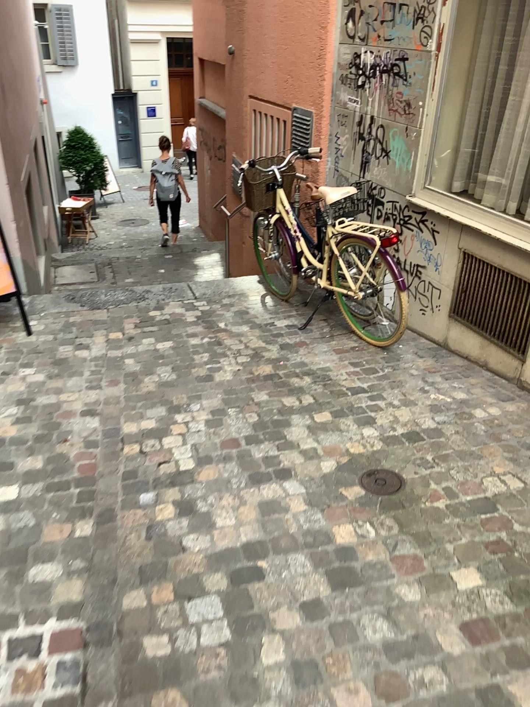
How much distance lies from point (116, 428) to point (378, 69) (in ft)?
8.96

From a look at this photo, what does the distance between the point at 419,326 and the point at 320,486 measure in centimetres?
173

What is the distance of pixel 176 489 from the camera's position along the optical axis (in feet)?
7.81

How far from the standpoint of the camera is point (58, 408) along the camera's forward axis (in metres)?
2.99

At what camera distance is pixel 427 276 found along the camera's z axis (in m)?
3.62

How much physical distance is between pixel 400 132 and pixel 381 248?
818 millimetres

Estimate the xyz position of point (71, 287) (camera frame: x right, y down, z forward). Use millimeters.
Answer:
(-1592, -485, 4867)

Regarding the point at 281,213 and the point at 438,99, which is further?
the point at 281,213

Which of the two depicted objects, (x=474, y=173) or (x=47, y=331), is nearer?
(x=474, y=173)

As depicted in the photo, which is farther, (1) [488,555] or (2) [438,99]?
(2) [438,99]

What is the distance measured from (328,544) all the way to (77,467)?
45.0 inches

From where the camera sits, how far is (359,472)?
96.3 inches

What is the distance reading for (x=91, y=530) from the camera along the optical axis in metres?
2.16

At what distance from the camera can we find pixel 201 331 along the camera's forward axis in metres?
3.98

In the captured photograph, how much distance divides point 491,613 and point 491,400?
139 cm

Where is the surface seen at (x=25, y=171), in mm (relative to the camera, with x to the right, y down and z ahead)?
(-1825, -1332, 4484)

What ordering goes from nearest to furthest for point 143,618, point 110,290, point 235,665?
point 235,665 → point 143,618 → point 110,290

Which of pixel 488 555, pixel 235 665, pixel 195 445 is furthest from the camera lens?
pixel 195 445

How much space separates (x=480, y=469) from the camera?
2418mm

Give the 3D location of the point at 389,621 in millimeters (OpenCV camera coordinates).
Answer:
(372, 817, 1743)

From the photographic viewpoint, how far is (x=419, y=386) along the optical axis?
10.3ft

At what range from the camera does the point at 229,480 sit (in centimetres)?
243

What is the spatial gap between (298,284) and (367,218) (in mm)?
735
